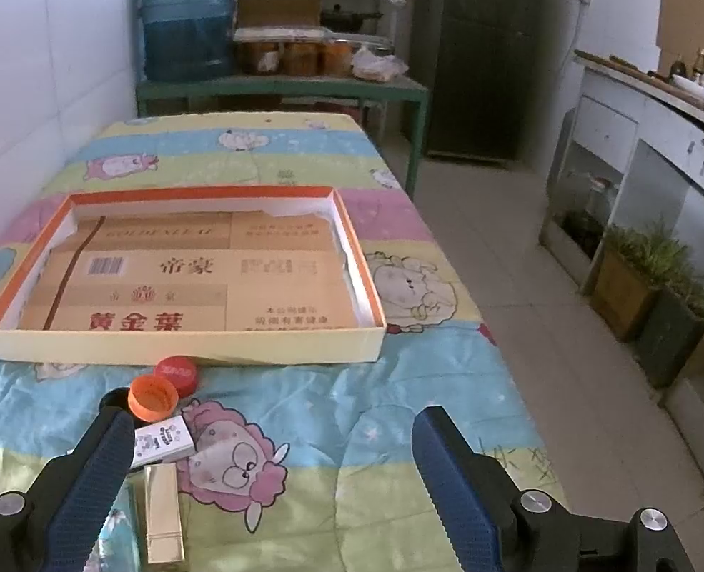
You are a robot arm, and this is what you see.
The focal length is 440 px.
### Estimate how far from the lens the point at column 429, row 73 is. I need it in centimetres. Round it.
The depth is 204 centimetres.

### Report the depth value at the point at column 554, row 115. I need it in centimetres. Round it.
Somewhere near 214 centimetres.

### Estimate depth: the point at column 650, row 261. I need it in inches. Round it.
Somewhere near 44 inches.

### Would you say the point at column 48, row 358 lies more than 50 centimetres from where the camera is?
No.

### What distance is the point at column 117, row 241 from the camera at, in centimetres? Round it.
Maybe 39 centimetres.

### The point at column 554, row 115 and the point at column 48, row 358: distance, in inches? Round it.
About 99 inches apart.

